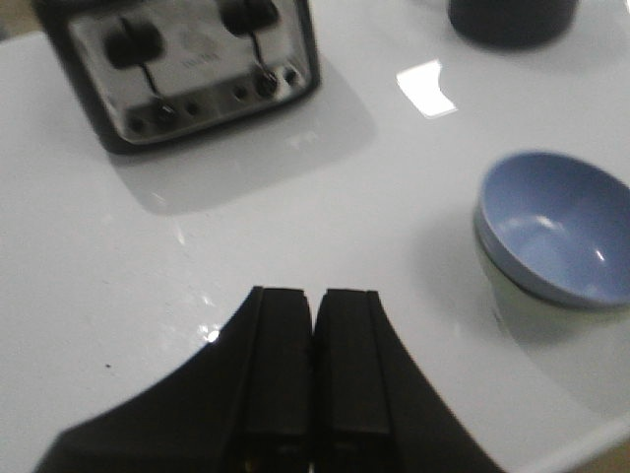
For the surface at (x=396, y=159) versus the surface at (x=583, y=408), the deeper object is the surface at (x=396, y=159).
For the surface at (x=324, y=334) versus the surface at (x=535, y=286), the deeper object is the surface at (x=535, y=286).
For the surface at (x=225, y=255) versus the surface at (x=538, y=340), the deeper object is the surface at (x=225, y=255).
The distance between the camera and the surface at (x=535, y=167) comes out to 16 in.
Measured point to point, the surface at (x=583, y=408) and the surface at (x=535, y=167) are 7 in apart.
